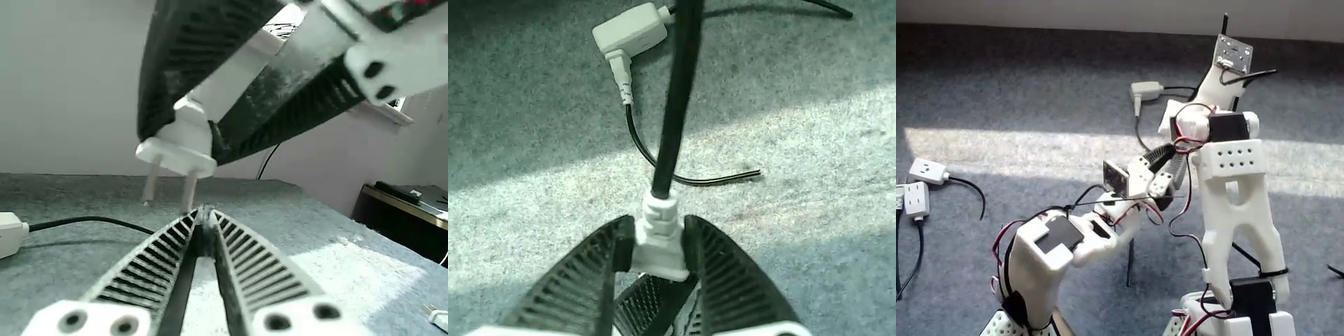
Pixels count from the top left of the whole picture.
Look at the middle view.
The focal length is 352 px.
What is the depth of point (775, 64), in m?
0.248
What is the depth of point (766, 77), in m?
0.248
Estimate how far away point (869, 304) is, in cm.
22.3
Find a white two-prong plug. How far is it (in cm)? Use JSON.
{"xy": [656, 247], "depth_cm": 11.3}
